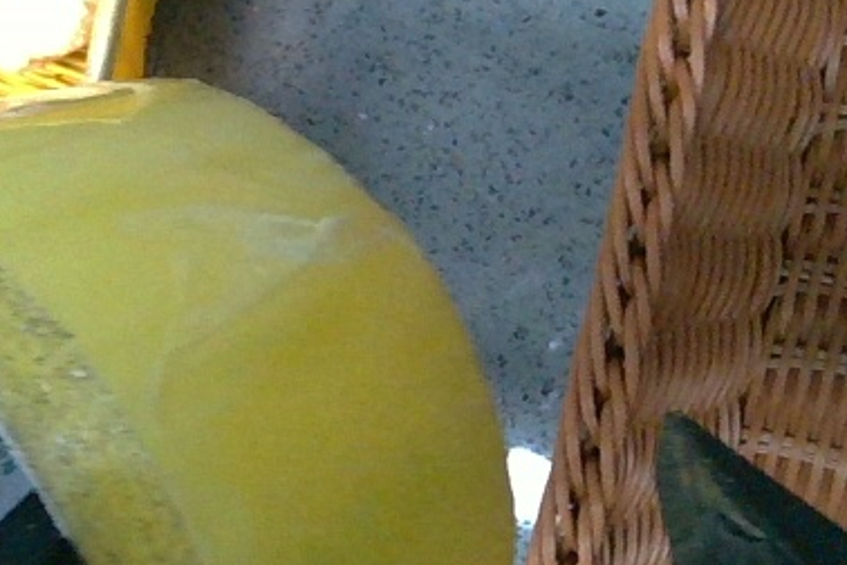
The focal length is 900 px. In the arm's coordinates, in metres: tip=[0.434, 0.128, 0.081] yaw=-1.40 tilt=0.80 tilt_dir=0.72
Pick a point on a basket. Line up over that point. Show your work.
Basket: pixel (812, 267)
Spot straight below the gripper: (378, 434)
Error right in the image: about 0.049 m
Error up in the image: about 0.032 m
Image right, in the arm's axes = (cos(yaw), sin(yaw)) = (cos(-1.40), sin(-1.40)) = (0.170, -0.985)
Image up, in the arm's axes = (-sin(yaw), cos(yaw)) = (0.985, 0.170)
Move = error right * image right + error up * image up = 0.049 * (0.170, -0.985) + 0.032 * (0.985, 0.170) = (0.040, -0.043) m
Goal = tip + move = (0.434, 0.128) + (0.040, -0.043) = (0.474, 0.085) m
Distance to move = sqrt(0.040^2 + (-0.043)^2) = 0.059 m
Lined up before the move (within 0.02 m)? 0.059 >= 0.02, so no
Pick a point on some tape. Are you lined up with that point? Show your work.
Tape: pixel (155, 319)
Spot straight below the gripper: (378, 434)
Error right in the image: about -0.008 m
Error up in the image: about 0.012 m
Image right, in the arm's axes = (cos(yaw), sin(yaw)) = (cos(-1.40), sin(-1.40)) = (0.170, -0.985)
Image up, in the arm's axes = (-sin(yaw), cos(yaw)) = (0.985, 0.170)
Move = error right * image right + error up * image up = -0.008 * (0.170, -0.985) + 0.012 * (0.985, 0.170) = (0.010, 0.010) m
Goal = tip + move = (0.434, 0.128) + (0.010, 0.010) = (0.444, 0.138) m
Distance to move = sqrt(0.010^2 + 0.010^2) = 0.014 m
Lined up (within 0.02 m)? 0.014 < 0.02, so yes
